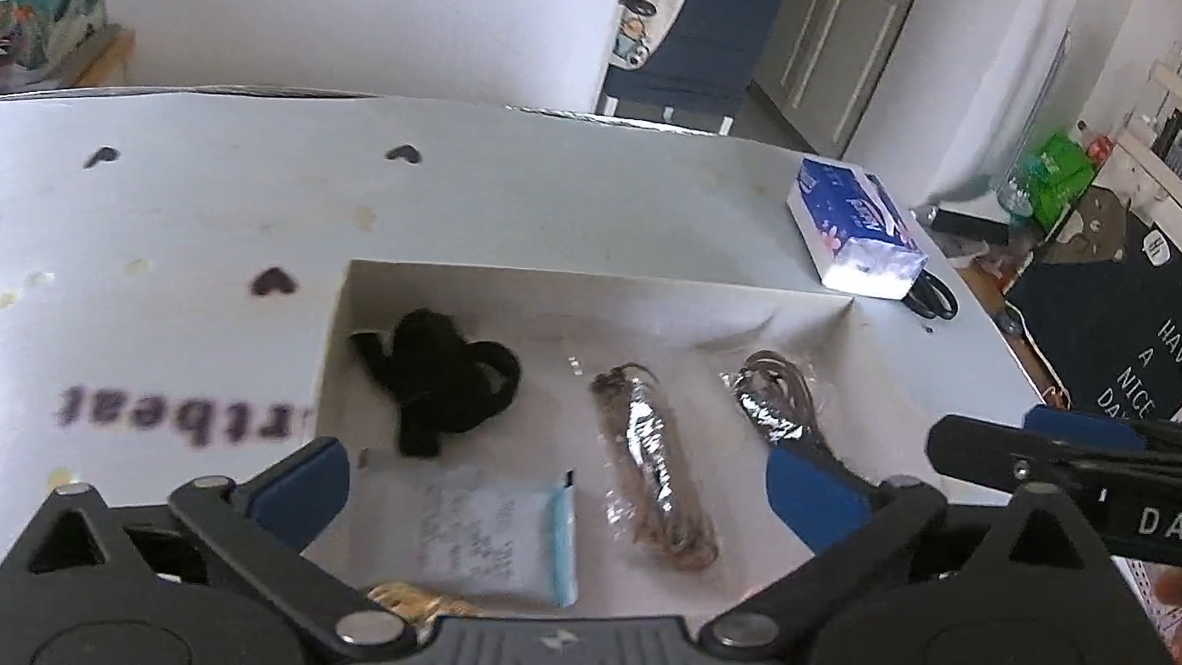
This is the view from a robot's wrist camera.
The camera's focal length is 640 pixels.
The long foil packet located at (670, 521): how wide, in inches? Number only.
1.5
